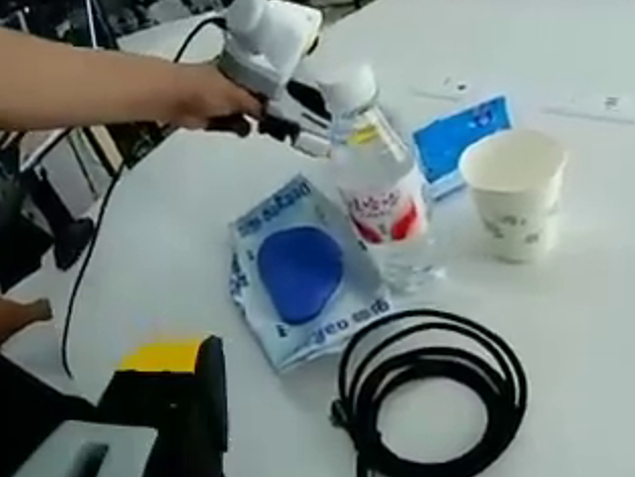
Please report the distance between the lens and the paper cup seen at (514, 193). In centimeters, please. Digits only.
25
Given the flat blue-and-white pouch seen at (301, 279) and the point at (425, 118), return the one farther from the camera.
point at (425, 118)
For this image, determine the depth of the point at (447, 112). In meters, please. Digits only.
0.50
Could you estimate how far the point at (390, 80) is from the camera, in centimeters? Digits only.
62
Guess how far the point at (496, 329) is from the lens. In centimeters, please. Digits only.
28
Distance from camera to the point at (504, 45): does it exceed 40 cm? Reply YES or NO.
YES
